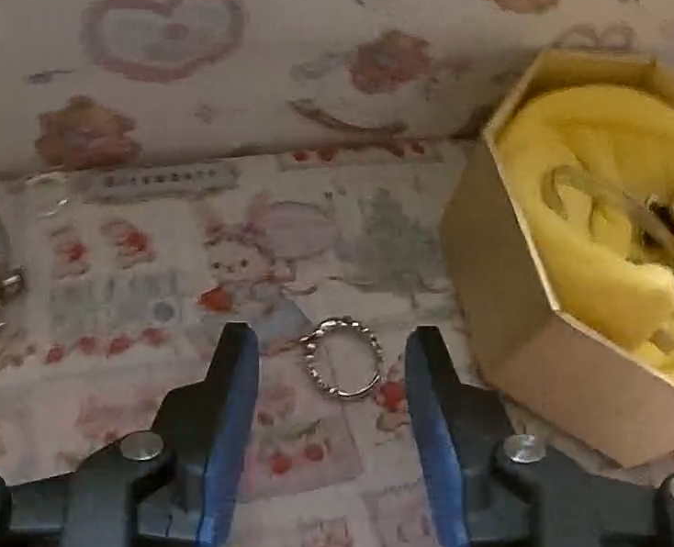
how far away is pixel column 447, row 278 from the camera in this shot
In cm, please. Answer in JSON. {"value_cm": 16.6}
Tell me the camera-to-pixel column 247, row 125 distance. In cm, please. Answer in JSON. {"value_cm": 16.3}
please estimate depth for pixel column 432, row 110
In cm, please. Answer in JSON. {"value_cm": 17.8}
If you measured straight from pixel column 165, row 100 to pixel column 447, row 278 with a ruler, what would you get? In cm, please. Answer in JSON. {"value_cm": 9.6}
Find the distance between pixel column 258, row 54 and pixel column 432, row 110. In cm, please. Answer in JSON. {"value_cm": 6.5}
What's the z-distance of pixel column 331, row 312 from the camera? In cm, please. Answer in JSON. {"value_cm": 15.4}
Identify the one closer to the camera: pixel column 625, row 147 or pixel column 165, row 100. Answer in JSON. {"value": "pixel column 165, row 100"}
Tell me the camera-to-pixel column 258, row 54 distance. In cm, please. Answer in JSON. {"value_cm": 13.8}
